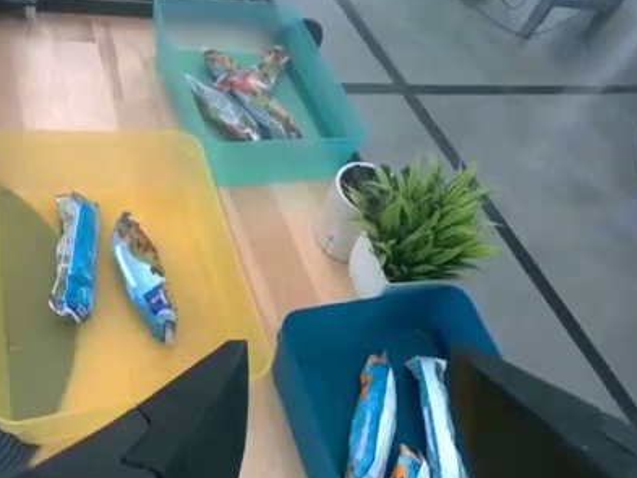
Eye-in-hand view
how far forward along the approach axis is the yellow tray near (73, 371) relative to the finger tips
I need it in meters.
That'd be 0.256 m.
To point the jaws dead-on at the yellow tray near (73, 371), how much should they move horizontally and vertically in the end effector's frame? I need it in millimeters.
It's 185 mm to the left and 150 mm down in the gripper's frame.
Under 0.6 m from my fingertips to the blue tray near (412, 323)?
Yes
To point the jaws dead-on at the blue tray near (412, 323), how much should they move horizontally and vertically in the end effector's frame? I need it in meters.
The alignment correction needed for the blue tray near (412, 323) in the gripper's own frame is 0.098 m to the right and 0.157 m down.
